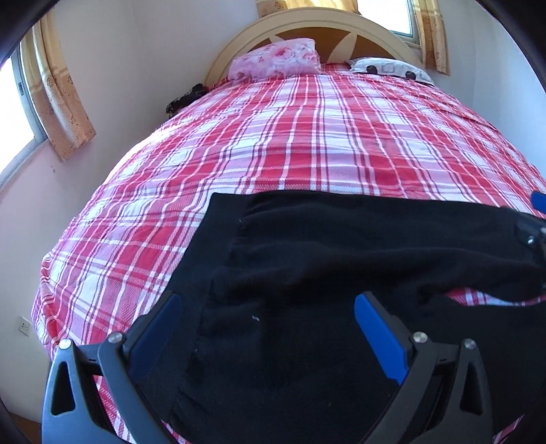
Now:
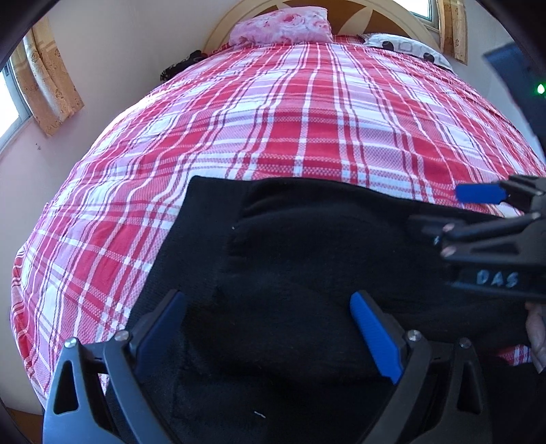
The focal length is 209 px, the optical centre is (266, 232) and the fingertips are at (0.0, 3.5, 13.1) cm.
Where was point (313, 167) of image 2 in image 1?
[291, 184]
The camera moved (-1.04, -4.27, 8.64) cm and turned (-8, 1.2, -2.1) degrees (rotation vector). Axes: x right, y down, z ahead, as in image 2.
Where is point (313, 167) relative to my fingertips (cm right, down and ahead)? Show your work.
Match in image 1: (291, 184)
Lens distortion: small
With the camera's turn undone = (291, 184) rotated by (8, -1.2, 2.1) degrees = (290, 153)
Shift in x = 290 − 313 = -23 px
Pixels from centre = 290 − 266 = 24 px
Depth = (focal length × move right − pixels from centre × move ahead) / shift = (209 × (-1.04) − 24 × 8.64) / (-23) = (-217.36 − 207.36) / (-23) = -424.72 / (-23) = 18.5 cm
Right of the camera ≈ 4.3 cm
Down from the camera ≈ -6.1 cm
From the fingertips = (right, down, depth) − fingertips = (4.3, -6.1, 18.5) − (0.0, 3.5, 13.1) = (4.3, -9.6, 5.4) cm
Would closing now pinch that exact spot? no
